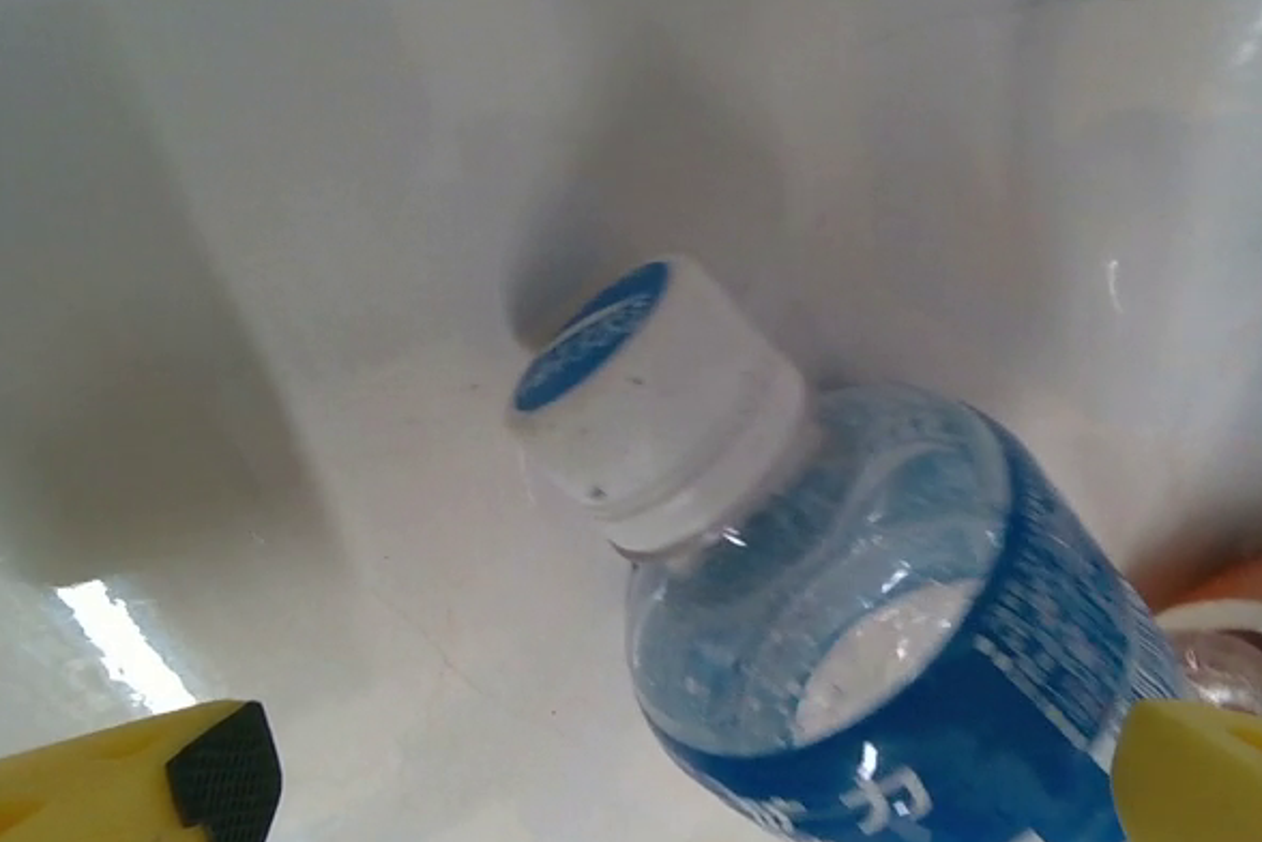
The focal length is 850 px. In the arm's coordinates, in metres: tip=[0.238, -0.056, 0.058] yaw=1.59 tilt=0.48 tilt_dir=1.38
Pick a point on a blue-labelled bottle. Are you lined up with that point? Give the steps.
Blue-labelled bottle: pixel (904, 699)
Spot straight below the gripper: (557, 533)
Gap right in the picture ≈ 0.020 m
Gap up in the picture ≈ 0.006 m (as if seen from straight overhead; perspective puts the point's pixel below the landing spot)
Picture right, in the arm's axes = (cos(yaw), sin(yaw)) = (cos(1.59), sin(1.59)) = (-0.019, 1.000)
Picture up, in the arm's axes = (-sin(yaw), cos(yaw)) = (-1.000, -0.019)
Move = gap right · picture right + gap up · picture up = 0.020 · (-0.019, 1.000) + 0.006 · (-1.000, -0.019) = (-0.006, 0.020) m
Goal = tip + move = (0.238, -0.056) + (-0.006, 0.020) = (0.232, -0.036) m
Distance to move = √((-0.006)² + 0.020²) = 0.021 m
Lined up (within 0.02 m)? 0.021 ≥ 0.02, so no
